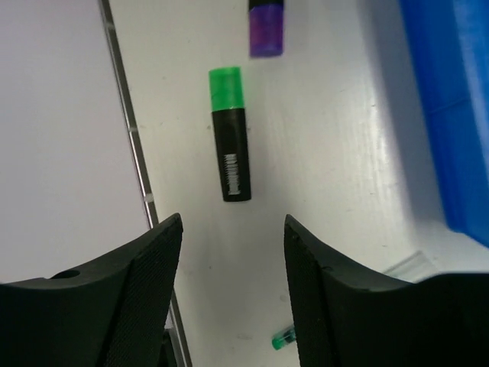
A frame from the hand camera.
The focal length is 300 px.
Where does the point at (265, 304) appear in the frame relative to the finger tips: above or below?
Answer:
Below
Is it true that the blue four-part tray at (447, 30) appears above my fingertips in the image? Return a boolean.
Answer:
True
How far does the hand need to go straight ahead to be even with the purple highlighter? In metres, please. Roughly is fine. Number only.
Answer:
0.15
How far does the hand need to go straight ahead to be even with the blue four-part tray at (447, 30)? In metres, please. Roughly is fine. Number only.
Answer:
0.07
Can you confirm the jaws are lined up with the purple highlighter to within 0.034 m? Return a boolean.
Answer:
False
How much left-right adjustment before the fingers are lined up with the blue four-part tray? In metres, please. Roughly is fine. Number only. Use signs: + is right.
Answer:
+0.10
